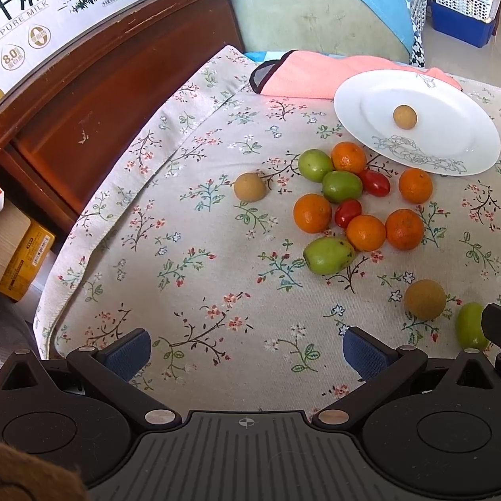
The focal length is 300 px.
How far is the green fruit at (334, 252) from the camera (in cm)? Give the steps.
True size ≈ 3.6 cm
Edge pixels: (306, 264), (351, 245)
Apparent size = sqrt((351 - 306)^2 + (264 - 245)^2) = 49 px
Distance from the camera = focal length * true size / apparent size = 300 * 3.6 / 49 = 22.0 cm
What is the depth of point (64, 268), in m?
0.271
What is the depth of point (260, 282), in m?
0.232
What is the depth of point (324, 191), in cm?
24.1
